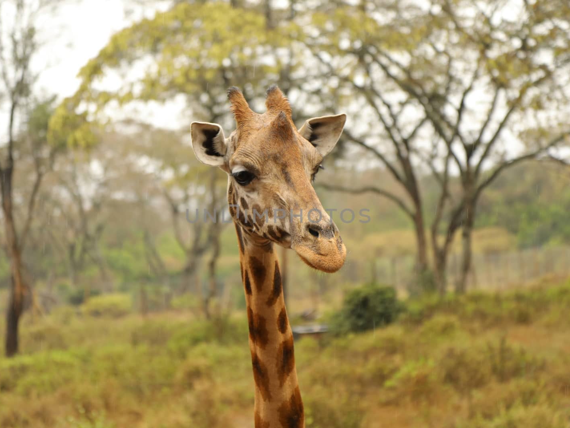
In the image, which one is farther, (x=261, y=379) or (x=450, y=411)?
(x=450, y=411)

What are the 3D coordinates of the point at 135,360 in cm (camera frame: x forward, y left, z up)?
(894, 282, -274)

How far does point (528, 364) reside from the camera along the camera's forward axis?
683 centimetres

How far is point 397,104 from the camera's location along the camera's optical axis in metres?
14.1

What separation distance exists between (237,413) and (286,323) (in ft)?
13.0

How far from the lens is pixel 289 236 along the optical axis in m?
2.26

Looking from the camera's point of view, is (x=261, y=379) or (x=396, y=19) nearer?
(x=261, y=379)

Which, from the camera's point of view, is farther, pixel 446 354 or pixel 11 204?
pixel 11 204

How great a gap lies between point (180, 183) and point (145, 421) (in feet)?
33.6

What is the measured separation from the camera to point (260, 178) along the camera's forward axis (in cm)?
241

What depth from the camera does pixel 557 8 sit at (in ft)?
27.4

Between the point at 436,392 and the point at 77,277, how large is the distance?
2859cm

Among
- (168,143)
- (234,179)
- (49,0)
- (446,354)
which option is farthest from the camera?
(168,143)

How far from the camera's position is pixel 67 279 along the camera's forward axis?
113 ft

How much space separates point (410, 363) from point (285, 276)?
5.24 meters

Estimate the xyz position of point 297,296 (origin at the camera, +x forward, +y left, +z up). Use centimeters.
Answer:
(3022, -75, -518)

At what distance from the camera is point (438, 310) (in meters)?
11.6

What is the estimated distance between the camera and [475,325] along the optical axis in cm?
981

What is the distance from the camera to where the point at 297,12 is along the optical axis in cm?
1185

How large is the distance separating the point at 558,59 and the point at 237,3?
24.5 feet

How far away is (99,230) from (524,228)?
2687 centimetres

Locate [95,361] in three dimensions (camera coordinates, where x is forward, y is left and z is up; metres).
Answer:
(9.18, 3.67, -2.85)

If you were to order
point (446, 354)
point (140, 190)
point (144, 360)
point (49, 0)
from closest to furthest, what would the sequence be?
point (446, 354), point (144, 360), point (49, 0), point (140, 190)
